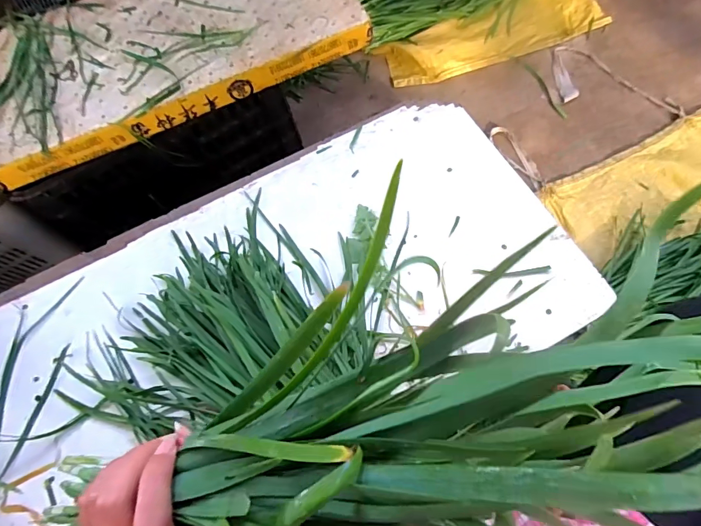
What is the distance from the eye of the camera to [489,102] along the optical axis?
916 millimetres

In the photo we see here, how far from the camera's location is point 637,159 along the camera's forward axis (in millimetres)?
782

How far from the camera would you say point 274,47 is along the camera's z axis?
670mm

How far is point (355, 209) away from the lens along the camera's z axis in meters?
0.556

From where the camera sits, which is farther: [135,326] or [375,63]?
[375,63]

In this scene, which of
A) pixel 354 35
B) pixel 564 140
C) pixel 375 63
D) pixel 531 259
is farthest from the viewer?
pixel 375 63

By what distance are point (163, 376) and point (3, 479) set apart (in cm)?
18.9

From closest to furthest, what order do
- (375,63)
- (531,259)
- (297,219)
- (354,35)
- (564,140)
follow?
(531,259) → (297,219) → (354,35) → (564,140) → (375,63)

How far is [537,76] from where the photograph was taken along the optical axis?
0.909m

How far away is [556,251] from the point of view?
0.488 m

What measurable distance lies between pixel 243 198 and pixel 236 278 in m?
0.120

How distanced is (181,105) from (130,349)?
1.233 feet

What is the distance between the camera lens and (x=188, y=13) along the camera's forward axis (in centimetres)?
73.5

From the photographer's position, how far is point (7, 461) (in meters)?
0.491

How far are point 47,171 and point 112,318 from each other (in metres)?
0.311

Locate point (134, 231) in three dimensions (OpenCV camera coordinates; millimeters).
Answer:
(-285, -43, 584)

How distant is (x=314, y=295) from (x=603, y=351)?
16.83 inches

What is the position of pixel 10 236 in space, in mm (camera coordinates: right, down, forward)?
(-567, -47, 755)

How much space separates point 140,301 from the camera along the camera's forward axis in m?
0.539

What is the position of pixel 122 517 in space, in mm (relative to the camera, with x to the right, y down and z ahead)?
(-99, 112, 196)

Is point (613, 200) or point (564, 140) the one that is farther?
point (564, 140)

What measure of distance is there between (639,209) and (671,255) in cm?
10.2

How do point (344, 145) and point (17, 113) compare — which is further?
point (17, 113)
